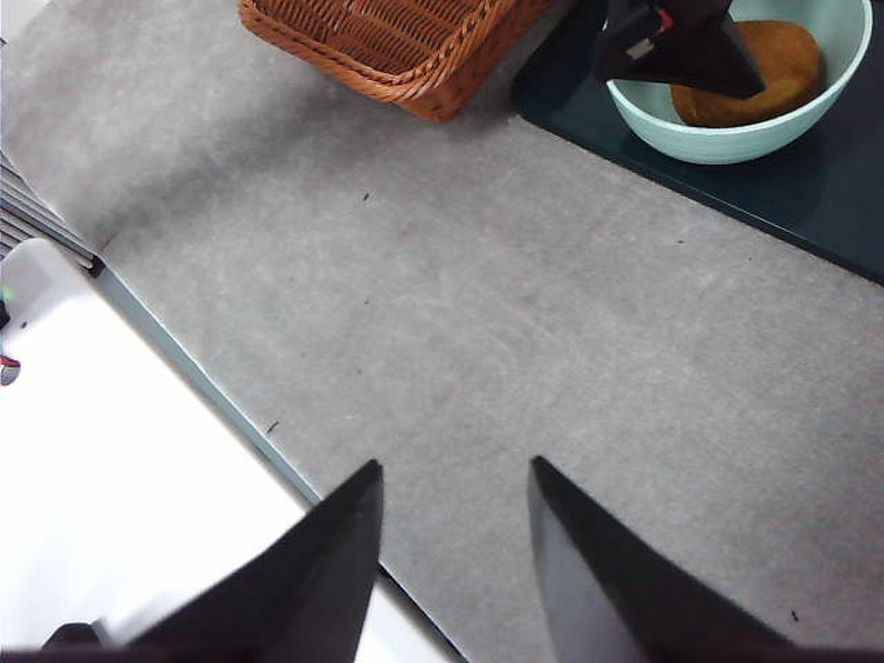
sideways alignment to the bowl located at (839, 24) (meters) ... 0.181 right
camera range to the round brownish-orange fruit (meters) ... 0.293
fingertip offset to the wicker basket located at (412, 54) (meters) ... 0.028 left, 0.093 up and 0.363 forward
jaw alignment to the round brownish-orange fruit (meters) ... 0.155 right and 0.089 up
